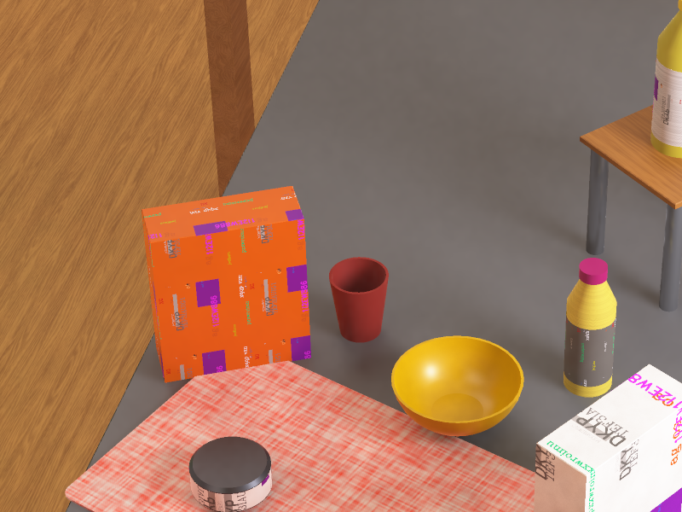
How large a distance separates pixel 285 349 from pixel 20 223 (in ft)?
4.858

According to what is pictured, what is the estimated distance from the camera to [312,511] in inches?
86.37

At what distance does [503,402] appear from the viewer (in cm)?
229.4

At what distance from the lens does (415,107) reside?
2.778m

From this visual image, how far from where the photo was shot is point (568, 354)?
2.306 m

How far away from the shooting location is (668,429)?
1998mm

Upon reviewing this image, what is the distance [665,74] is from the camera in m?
2.341

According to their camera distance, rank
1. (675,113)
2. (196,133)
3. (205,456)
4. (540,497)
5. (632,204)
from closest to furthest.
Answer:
(540,497)
(205,456)
(675,113)
(632,204)
(196,133)

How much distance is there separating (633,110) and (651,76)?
3.36 inches

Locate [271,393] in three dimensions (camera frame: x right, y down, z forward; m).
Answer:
(-0.076, 0.150, 2.340)

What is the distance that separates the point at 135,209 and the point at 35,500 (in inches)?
28.89

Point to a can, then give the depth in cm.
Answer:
(230, 474), 219.0 cm

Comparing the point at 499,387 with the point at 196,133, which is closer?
the point at 499,387

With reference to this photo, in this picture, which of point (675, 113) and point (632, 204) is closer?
point (675, 113)

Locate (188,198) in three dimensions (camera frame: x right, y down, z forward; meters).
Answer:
(-0.270, -0.102, 3.799)

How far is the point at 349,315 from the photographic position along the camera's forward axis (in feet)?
7.805

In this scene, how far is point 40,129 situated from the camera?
3.986 m

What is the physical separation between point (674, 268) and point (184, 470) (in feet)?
1.958

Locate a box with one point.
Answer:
(228, 282)
